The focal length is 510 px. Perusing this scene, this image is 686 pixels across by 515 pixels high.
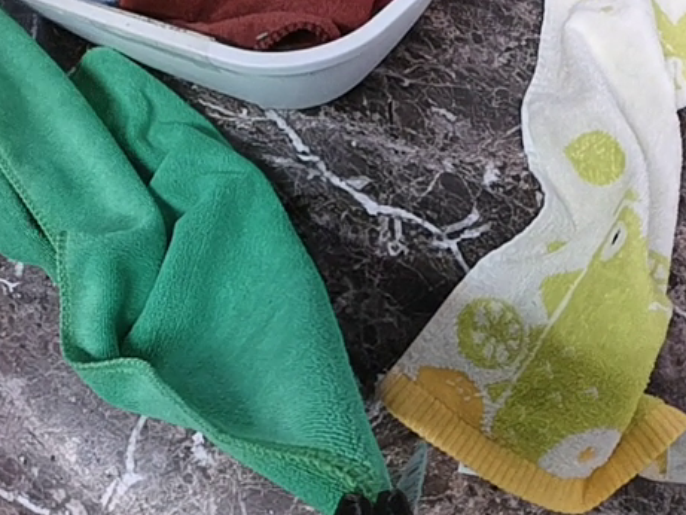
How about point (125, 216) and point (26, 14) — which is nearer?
point (125, 216)

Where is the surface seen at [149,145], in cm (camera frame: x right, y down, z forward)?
(-11.0, -6.3, 27.1)

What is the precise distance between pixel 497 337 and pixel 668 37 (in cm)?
26.6

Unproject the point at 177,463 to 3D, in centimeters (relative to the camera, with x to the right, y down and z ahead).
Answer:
(-8.6, 10.6, 24.0)

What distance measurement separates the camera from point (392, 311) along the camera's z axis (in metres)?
0.259

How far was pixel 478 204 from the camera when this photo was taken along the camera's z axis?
273mm

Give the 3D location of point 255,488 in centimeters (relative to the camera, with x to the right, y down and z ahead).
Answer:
(-4.5, 11.6, 23.6)

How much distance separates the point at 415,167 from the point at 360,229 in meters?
0.048

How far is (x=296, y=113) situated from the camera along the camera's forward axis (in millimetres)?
294

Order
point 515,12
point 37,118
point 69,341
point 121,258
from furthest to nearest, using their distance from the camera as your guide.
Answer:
1. point 515,12
2. point 37,118
3. point 121,258
4. point 69,341

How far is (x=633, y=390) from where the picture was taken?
194 millimetres

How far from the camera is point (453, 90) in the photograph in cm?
29.5

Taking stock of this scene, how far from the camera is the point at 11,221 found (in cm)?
24.0

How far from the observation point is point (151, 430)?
24.5cm

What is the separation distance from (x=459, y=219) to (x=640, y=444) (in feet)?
0.491

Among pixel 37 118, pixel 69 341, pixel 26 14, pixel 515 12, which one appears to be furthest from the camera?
pixel 26 14

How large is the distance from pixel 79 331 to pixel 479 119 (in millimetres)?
244

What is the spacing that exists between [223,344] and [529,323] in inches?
5.75

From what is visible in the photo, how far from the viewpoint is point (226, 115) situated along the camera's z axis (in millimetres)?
296

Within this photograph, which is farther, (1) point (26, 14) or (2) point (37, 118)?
(1) point (26, 14)

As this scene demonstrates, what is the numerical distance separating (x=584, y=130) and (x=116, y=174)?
249 millimetres

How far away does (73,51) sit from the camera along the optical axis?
12.54 inches
